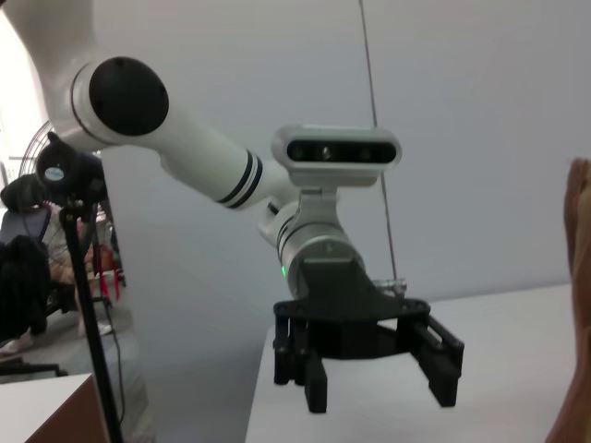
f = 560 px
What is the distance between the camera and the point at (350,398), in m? The z-distance from the camera to the point at (350,398) is 0.589 metres.
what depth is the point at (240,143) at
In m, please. The point at (240,143) sits 0.801 metres from the camera.
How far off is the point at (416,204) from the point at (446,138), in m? Measured point to point, the point at (446,138) and the point at (416,204) are 0.101 metres apart.
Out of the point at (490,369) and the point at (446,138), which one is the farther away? Comparing how far the point at (490,369) and the point at (446,138) are from the camera, the farther is the point at (446,138).
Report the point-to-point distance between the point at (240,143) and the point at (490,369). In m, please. A string stretched from the point at (240,143) to the point at (490,369) would measure 0.443 metres.
